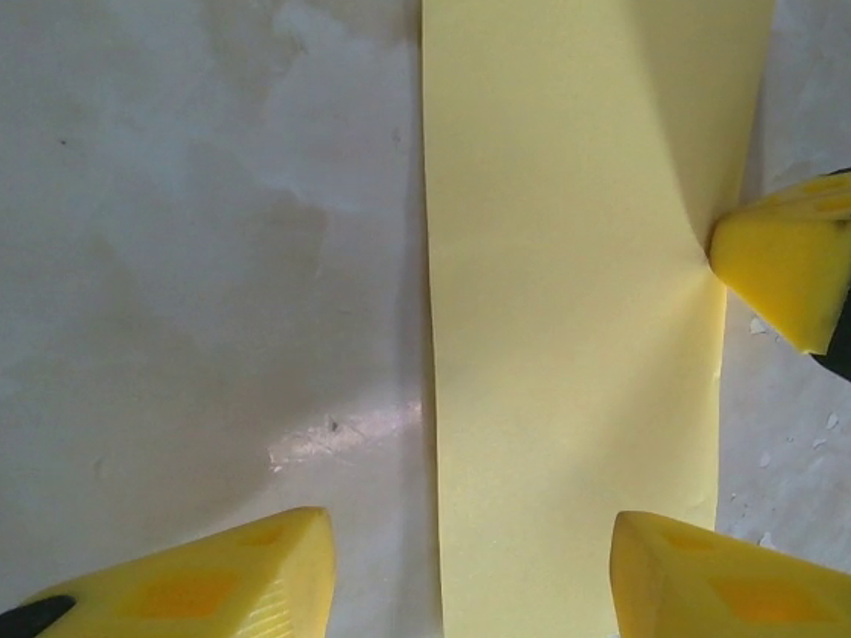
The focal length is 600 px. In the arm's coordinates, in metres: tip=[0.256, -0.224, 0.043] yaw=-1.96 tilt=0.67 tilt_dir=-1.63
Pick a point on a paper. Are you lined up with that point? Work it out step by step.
Paper: at (590, 81)
Where the gripper would land if lowered straight down: (382, 466)
Error right in the picture ≈ 0.050 m
Error up in the picture ≈ 0.075 m
Picture right, in the arm's axes = (cos(yaw), sin(yaw)) = (cos(-1.96), sin(-1.96)) = (-0.379, -0.925)
Picture up, in the arm's axes = (-sin(yaw), cos(yaw)) = (0.925, -0.379)
Move = error right × picture right + error up × picture up = 0.050 × (-0.379, -0.925) + 0.075 × (0.925, -0.379) = (0.050, -0.075) m
Target = tip + move = (0.256, -0.224) + (0.050, -0.075) = (0.306, -0.299) m
Length of the move = √(0.050² + (-0.075)²) = 0.090 m
Lined up (within 0.02 m)? 0.090 ≥ 0.02, so no
